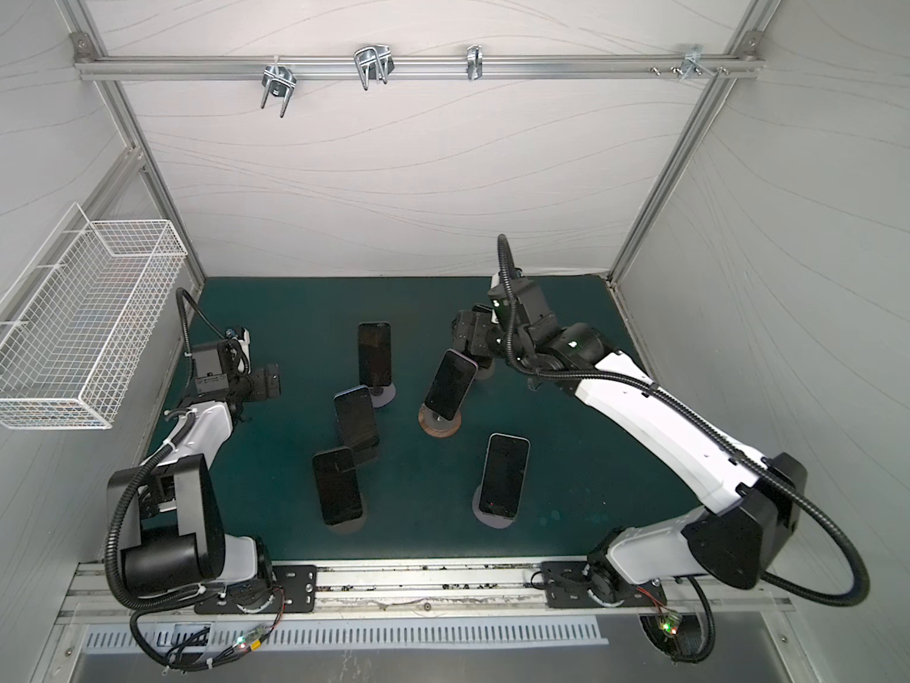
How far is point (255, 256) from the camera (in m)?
1.221
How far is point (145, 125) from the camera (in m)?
0.932
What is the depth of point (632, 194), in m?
1.083
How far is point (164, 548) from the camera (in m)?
0.431
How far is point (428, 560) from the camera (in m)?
0.785
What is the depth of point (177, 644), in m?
0.715
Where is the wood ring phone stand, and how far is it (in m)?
(434, 425), 0.950 m
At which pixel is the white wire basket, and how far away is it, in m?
(70, 339), 0.704 m
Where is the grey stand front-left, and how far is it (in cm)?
(346, 528), 80.7 cm
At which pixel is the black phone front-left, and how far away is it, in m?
(335, 472), 0.750 m
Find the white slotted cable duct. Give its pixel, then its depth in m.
(191, 642), 0.723 m
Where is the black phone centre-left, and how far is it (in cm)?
(355, 413), 82.2 cm
